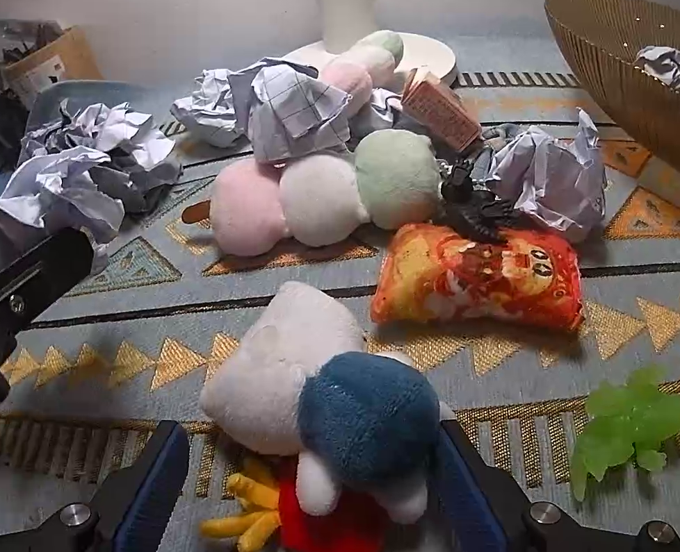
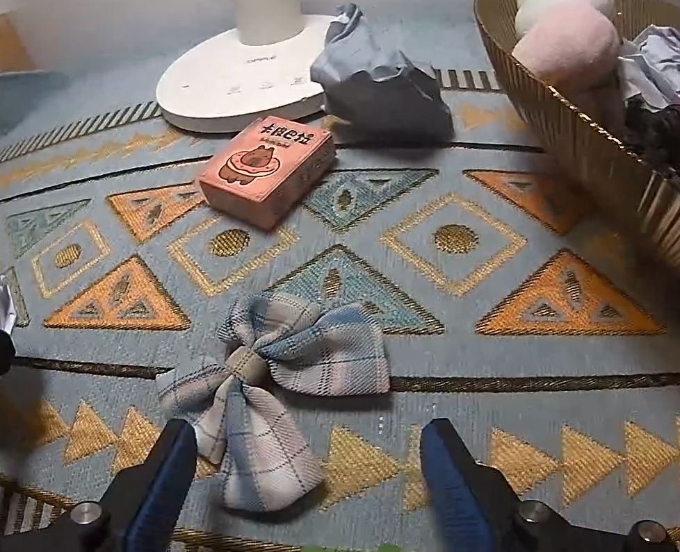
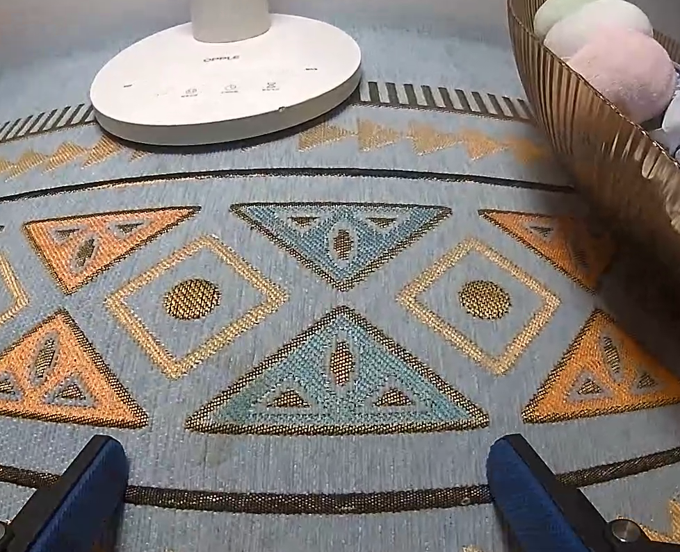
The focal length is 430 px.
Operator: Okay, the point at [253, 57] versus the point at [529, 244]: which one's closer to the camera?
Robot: Going with the point at [529, 244].
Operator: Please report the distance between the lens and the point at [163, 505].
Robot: Looks like 9.5 cm.
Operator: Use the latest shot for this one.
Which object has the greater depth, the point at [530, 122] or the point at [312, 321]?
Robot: The farther one is the point at [530, 122].
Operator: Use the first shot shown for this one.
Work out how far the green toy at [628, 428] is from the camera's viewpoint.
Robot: 11.0 cm from the camera.
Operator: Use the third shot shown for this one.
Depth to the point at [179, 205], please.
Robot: Roughly 16.2 cm.
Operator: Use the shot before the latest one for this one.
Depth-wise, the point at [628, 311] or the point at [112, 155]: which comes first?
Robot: Should be the point at [628, 311].
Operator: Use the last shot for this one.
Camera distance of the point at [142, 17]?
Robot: It's about 26.7 cm away.
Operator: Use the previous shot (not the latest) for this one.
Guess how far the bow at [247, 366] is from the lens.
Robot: 14.7 cm from the camera.
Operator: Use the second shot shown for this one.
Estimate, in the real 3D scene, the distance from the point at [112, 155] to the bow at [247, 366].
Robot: Best guess: 19.7 cm.
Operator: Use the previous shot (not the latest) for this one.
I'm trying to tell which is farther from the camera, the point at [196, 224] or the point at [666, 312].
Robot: My answer is the point at [196, 224].
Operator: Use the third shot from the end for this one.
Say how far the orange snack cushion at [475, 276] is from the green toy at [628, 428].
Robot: Around 7.7 cm.
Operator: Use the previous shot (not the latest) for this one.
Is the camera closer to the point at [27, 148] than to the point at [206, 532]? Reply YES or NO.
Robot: NO
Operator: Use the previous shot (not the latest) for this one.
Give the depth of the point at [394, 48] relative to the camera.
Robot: Estimated at 17.6 cm.
